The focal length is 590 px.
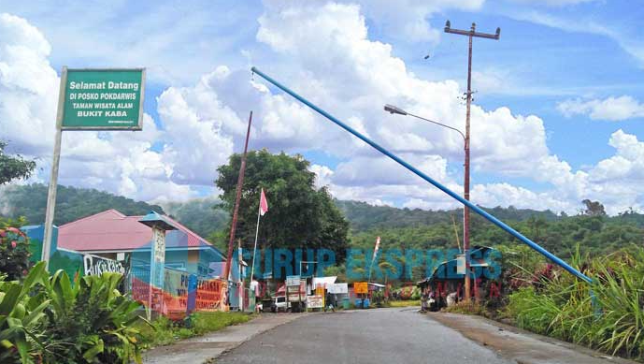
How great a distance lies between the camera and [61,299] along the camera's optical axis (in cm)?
617

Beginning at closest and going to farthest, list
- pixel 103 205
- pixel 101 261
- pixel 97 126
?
pixel 97 126
pixel 101 261
pixel 103 205

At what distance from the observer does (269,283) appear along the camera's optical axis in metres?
45.3

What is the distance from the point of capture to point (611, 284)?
10.2 meters

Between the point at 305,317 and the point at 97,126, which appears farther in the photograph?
the point at 305,317

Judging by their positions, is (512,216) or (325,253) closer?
(325,253)

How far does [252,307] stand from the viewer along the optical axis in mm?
34771

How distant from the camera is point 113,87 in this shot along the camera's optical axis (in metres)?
10.7

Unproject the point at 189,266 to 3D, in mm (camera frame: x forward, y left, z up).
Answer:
(30312, 6770, -4293)

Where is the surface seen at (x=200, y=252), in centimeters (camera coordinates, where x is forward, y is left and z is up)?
(3109, 636, -367)

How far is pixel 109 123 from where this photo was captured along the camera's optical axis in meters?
10.6

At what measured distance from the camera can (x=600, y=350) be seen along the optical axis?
32.6 ft

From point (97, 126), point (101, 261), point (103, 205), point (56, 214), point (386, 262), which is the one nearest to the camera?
point (97, 126)

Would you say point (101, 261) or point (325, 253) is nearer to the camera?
point (101, 261)

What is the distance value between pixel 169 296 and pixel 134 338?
711 centimetres

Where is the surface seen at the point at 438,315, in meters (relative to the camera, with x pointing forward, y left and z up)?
(23.35, -4.59, -5.25)

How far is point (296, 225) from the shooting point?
129 ft

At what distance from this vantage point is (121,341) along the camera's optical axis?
6.78 m

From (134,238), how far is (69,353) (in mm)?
21987

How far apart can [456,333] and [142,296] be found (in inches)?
278

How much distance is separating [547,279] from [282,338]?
696 centimetres

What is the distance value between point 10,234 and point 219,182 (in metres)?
34.5

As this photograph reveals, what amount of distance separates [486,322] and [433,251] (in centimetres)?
2671
